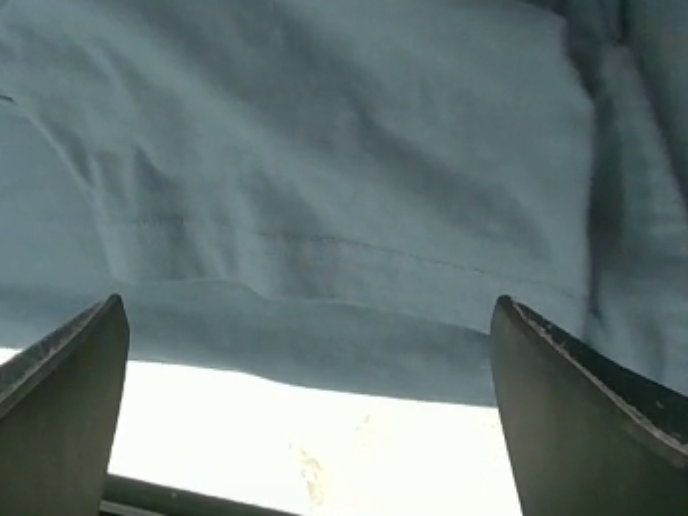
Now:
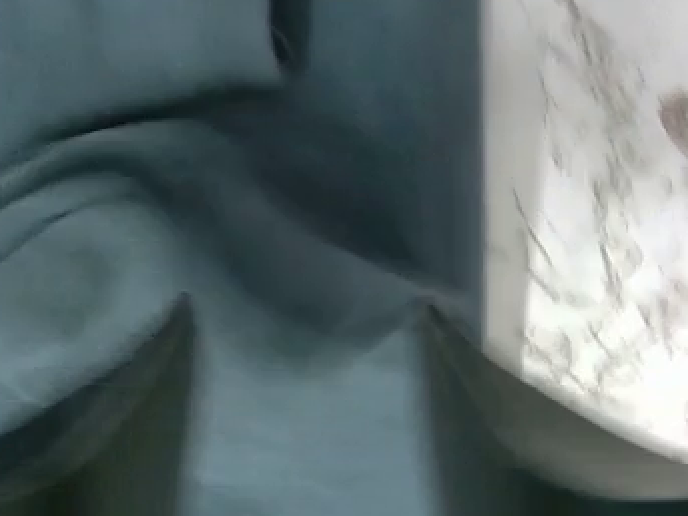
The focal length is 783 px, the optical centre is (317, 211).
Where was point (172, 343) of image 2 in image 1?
on the gripper
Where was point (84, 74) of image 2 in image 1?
out of view
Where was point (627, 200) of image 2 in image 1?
out of view
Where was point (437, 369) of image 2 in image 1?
on the gripper
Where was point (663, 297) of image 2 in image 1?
out of view
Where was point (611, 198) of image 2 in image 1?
out of view
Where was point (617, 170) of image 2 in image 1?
out of view
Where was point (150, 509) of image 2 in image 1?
on the gripper
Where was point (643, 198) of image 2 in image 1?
out of view
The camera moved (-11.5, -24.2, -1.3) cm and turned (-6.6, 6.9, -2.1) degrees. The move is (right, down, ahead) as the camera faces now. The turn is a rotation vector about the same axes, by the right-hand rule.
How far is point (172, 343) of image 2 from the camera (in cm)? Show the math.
Match in image 1: it moves with the camera, so can't triangulate
Depth ≈ 11.8 cm
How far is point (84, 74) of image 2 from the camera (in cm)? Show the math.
Match in image 1: out of view, so can't triangulate
Depth ≈ 20.1 cm
